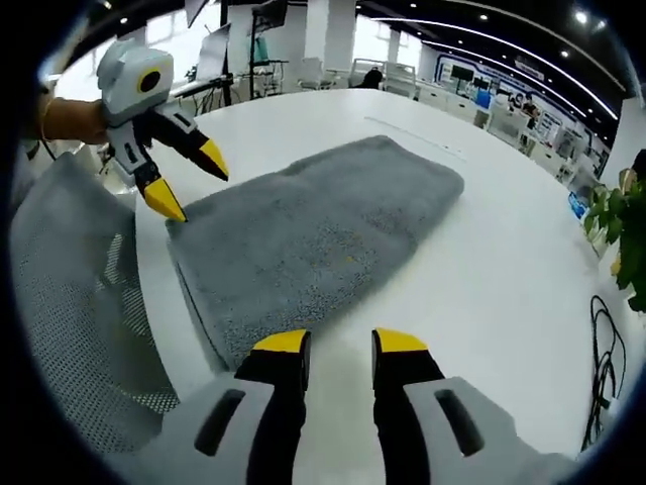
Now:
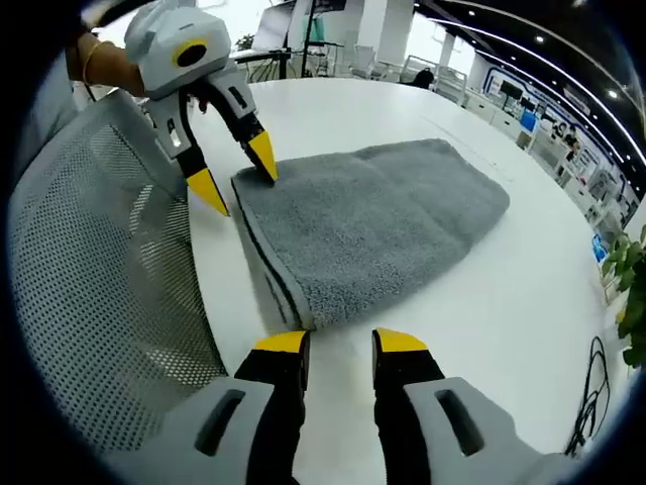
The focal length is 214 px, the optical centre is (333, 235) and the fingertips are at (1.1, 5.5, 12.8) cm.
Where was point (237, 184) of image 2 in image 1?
[168, 228]
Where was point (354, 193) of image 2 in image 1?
[276, 214]
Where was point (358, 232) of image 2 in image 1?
[279, 256]
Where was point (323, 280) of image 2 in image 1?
[237, 319]
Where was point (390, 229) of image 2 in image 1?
[314, 246]
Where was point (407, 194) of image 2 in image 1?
[337, 203]
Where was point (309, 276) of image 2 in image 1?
[225, 317]
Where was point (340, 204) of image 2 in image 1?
[260, 230]
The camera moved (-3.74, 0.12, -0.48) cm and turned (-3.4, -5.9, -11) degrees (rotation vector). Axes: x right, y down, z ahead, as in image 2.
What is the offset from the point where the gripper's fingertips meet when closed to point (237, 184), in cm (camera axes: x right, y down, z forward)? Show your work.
In image 1: (168, 228)
Lens distortion: too large to triangulate
Depth by eye: about 19.6 cm
Right of the camera: about -9.7 cm
Down from the camera: about -5.1 cm
Offset = (right, down, depth) - fingertips = (-9.7, -5.1, 19.6) - (1.1, 5.5, 12.8) = (-10.8, -10.6, 6.8) cm
If I closed now, would that point be between the fingertips? no
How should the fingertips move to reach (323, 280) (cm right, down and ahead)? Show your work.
In image 1: (237, 319)
Lens distortion: too large to triangulate
Depth by eye: about 13.9 cm
Right of the camera = (x - centre x) * depth / focal length = (323 - 333) * 13.9 / 214 = -0.6 cm
Down from the camera = (y - centre y) * depth / focal length = (280 - 235) * 13.9 / 214 = 2.9 cm
Offset = (right, down, depth) - fingertips = (-0.6, 2.9, 13.9) - (1.1, 5.5, 12.8) = (-1.7, -2.6, 1.1) cm
If I closed now, would that point be between the fingertips? no
